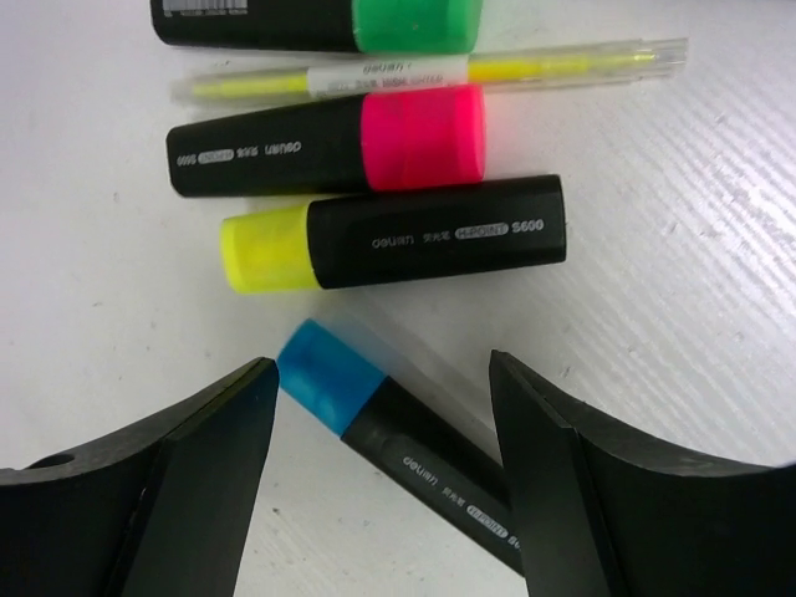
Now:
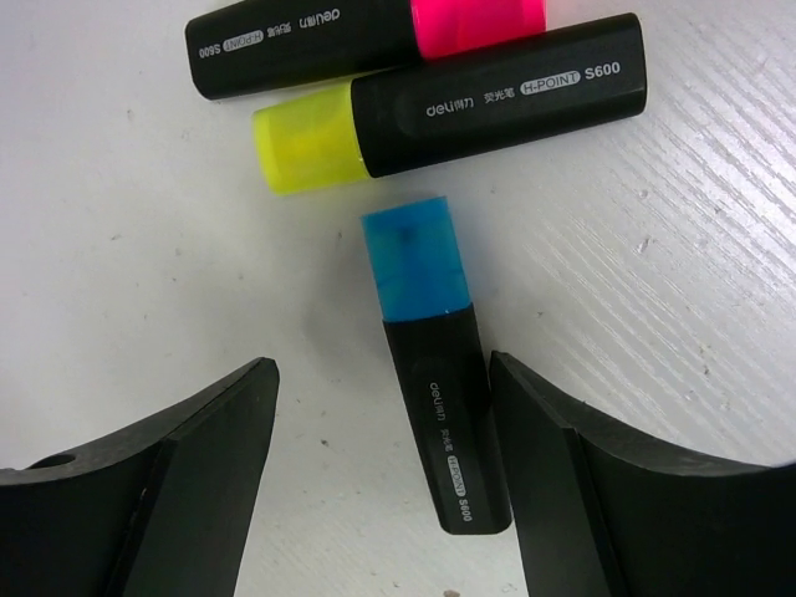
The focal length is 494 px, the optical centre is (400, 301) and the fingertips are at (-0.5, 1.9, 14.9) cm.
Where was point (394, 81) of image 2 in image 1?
[345, 212]
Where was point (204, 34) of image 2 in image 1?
[182, 145]
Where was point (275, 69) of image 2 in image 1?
[243, 182]
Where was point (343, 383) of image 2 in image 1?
[296, 459]
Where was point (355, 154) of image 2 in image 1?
[307, 269]
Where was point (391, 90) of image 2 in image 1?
[342, 219]
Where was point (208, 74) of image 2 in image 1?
[184, 178]
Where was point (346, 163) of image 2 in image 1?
[300, 275]
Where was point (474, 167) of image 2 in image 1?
[415, 289]
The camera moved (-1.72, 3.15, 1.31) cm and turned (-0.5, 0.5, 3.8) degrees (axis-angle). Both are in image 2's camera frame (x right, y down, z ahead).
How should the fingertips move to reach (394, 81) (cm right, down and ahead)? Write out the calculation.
In image 1: (345, 212)
Lens distortion: small
With the camera's turn undone = (345, 212) rotated by (0.5, -0.5, -3.8) degrees = (335, 211)
Shift in y = 211 − 81 = 130 px
Pixels from centre = 211 − 301 = -90 px
Depth = (focal length × move down − pixels from centre × move ahead) / shift = (494 × 3.15 − (-90) × 1.31) / 130 = (1556.1 − (-117.9)) / 130 = 1674 / 130 = 12.9 cm
Right of the camera = (x − centre x) × depth / focal length = (394 − 400) × 12.9 / 494 = -0.2 cm
Down from the camera = (y − centre y) × depth / focal length = (81 − 301) × 12.9 / 494 = -5.7 cm
From the fingertips = (right, down, depth) − fingertips = (-0.2, -5.7, 12.9) − (-0.5, 1.9, 14.9) = (0.3, -7.6, -2.0) cm
Is that point where the fingertips would close? no
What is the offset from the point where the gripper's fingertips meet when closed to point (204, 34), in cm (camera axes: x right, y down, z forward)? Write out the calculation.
In image 1: (182, 145)
Lens distortion: small
With the camera's turn undone = (182, 145) rotated by (0.5, -0.5, -3.8) degrees = (166, 155)
Shift in y = 155 − 34 = 121 px
Pixels from centre = 155 − 301 = -146 px
Depth = (focal length × move down − pixels from centre × move ahead) / shift = (494 × 3.15 − (-146) × 1.31) / 121 = (1556.1 − (-191.26)) / 121 = 1747.36 / 121 = 14.4 cm
Right of the camera ≈ -5.8 cm
Down from the camera ≈ -7.9 cm
From the fingertips = (right, down, depth) − fingertips = (-5.8, -7.9, 14.4) − (-0.5, 1.9, 14.9) = (-5.3, -9.8, -0.5) cm
Is that point where the fingertips would close? no
